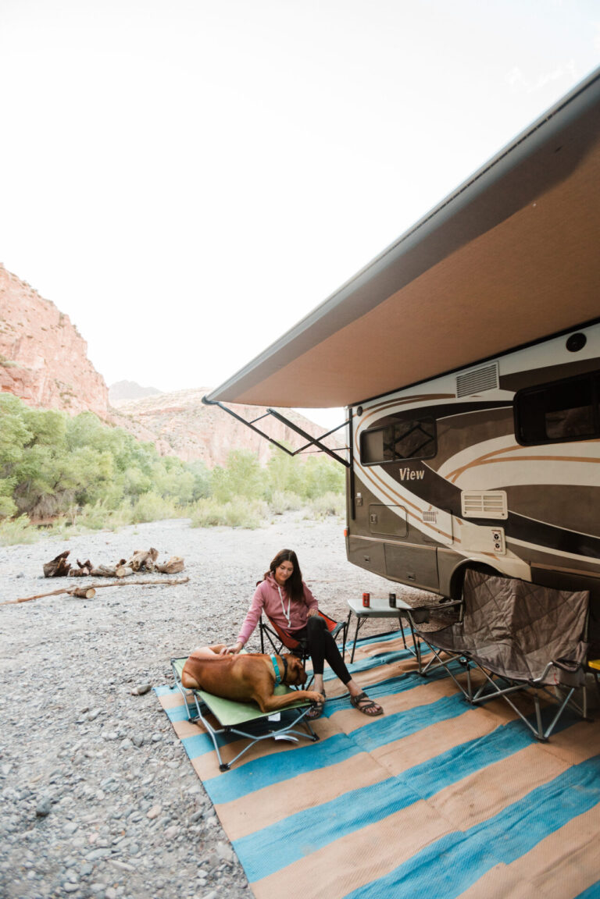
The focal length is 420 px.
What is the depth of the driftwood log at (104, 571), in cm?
607.4
